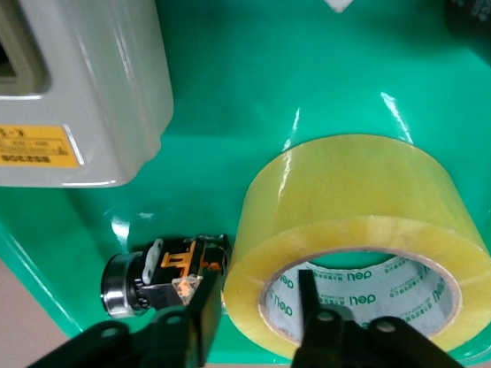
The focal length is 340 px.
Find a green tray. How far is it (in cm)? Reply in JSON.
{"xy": [274, 72], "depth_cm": 13.4}
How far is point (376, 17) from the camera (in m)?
0.119
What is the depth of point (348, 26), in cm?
12.2
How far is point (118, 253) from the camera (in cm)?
20.3
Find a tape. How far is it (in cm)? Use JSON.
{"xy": [343, 193], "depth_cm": 12.0}
